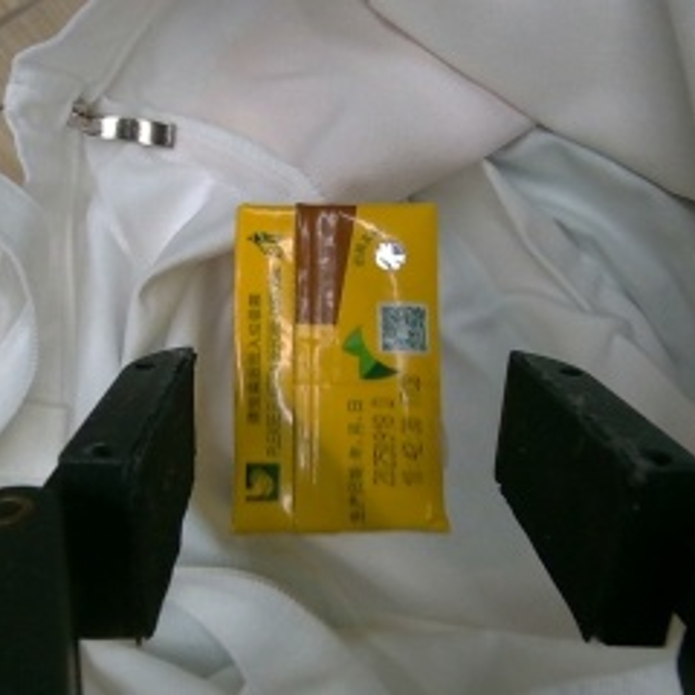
Scanning sideways across the image, starting from which edge, right or left, would the white tote bag located at column 600, row 175 turn up sooner? Answer: Right
Of the two sideways gaps around the white tote bag located at column 600, row 175, is the gap to the left border the smaller one? Answer: No
